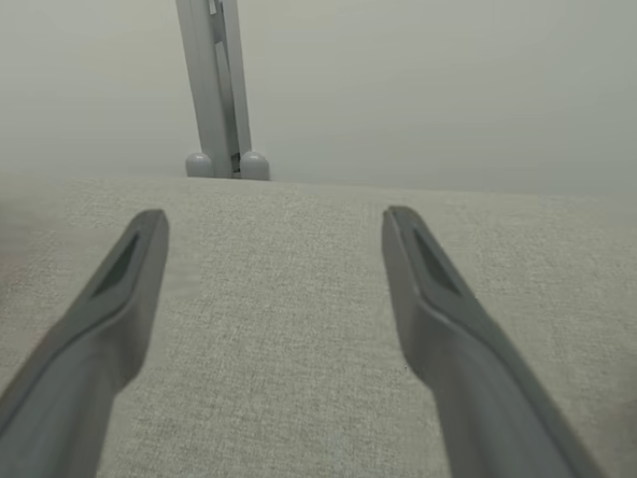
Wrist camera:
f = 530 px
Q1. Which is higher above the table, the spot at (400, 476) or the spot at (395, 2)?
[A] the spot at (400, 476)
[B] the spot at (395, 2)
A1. [B]

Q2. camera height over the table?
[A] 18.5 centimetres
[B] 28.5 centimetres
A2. [A]

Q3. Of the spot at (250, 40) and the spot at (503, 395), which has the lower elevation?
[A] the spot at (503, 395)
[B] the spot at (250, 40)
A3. [B]

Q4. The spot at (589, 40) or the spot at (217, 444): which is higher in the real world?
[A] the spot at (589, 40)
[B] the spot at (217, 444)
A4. [A]

